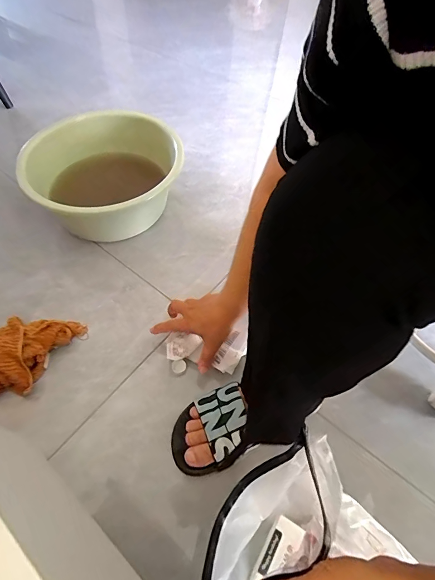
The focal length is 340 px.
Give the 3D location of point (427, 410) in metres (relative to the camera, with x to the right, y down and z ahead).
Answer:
(0.346, 0.199, 0.614)

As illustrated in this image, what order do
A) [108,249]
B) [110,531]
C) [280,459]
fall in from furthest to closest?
[108,249]
[110,531]
[280,459]

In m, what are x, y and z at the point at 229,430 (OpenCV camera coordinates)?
(0.014, 0.200, 0.502)

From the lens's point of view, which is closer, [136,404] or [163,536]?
[163,536]

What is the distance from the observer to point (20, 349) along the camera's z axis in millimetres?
560

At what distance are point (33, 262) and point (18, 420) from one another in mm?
339

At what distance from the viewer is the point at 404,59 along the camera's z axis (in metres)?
0.171

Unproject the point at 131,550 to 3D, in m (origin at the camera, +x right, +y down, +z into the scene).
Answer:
(-0.119, 0.352, 0.470)

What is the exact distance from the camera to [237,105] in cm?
110.5

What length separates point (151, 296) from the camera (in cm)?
68.7

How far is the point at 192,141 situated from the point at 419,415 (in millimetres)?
842

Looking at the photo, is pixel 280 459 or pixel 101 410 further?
pixel 101 410

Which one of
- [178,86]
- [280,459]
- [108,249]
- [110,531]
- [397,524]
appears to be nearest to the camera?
[280,459]

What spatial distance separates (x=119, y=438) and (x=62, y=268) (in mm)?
376

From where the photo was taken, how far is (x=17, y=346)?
56.1cm

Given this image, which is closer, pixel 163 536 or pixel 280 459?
pixel 280 459

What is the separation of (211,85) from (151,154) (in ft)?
1.759

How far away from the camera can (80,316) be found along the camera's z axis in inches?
25.97

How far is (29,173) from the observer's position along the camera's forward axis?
0.720 m

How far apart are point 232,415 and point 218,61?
1340mm

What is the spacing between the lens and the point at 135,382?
1.954 ft

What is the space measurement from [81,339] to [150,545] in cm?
34.5

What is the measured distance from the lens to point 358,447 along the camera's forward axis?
0.564m
